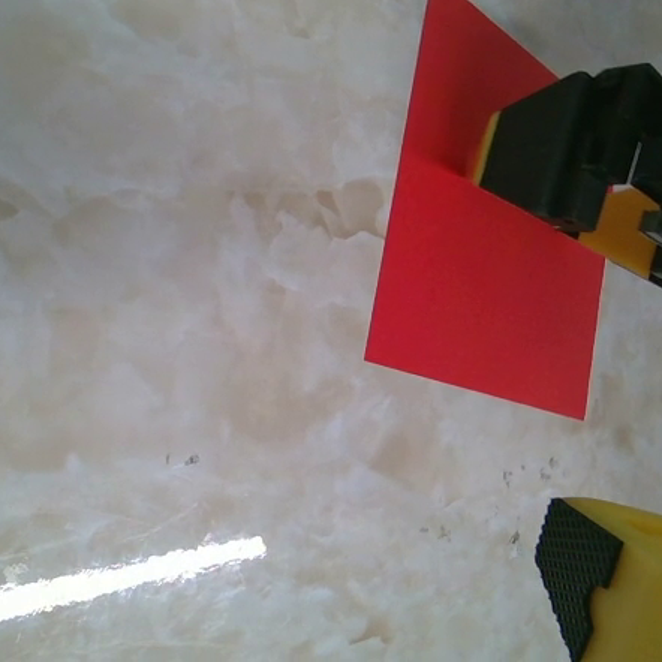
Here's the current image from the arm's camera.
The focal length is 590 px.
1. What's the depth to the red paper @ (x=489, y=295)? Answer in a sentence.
It's 12.4 in away.
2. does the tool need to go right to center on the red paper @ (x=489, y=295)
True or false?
true
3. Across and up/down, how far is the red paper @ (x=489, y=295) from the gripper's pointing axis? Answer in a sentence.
It's 5.0 in to the right and 2.4 in down in the gripper's frame.
